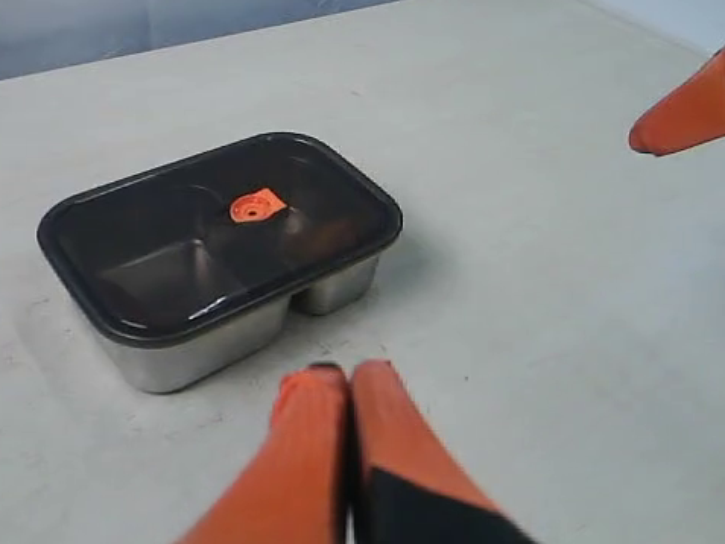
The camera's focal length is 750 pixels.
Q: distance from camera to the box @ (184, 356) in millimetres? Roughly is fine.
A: 432 millimeters
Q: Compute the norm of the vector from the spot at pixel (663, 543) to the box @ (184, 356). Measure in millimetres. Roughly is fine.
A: 282 millimeters
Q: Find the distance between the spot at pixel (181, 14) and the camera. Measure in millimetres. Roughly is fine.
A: 814 millimeters
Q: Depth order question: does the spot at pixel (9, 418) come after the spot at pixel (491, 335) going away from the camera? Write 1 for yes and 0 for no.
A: 0
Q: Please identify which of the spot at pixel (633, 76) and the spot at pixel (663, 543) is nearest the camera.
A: the spot at pixel (663, 543)
